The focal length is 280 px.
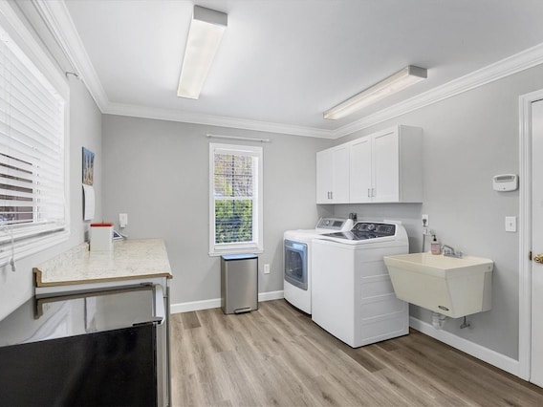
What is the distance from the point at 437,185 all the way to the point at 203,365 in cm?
277

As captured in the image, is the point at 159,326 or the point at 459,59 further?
the point at 459,59

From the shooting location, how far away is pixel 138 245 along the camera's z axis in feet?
8.99

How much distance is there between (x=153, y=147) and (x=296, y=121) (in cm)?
193

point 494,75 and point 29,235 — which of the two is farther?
point 494,75

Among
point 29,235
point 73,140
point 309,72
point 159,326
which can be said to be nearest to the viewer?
point 159,326

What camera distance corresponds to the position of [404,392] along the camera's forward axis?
6.74 ft

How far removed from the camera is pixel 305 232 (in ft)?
12.8

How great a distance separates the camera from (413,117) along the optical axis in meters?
3.15

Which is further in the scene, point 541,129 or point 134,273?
point 541,129

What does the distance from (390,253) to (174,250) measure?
2512 millimetres

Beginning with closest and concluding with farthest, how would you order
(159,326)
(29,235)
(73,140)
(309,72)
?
(159,326) → (29,235) → (73,140) → (309,72)

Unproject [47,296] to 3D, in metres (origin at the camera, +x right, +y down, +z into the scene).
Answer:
(-1.13, 0.47, 1.42)

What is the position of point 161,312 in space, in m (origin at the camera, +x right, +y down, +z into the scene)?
(-0.46, 0.46, 1.18)

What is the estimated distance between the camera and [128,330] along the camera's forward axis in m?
1.01

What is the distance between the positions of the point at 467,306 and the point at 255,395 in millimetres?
1799

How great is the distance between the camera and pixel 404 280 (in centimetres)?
255

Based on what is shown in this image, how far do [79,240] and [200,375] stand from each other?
1452mm

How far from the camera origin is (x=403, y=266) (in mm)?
2534

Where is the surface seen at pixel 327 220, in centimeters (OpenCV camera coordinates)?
(80, 24, 412)

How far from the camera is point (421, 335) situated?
296 centimetres

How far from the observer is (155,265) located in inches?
69.2

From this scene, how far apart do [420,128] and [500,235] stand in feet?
4.22
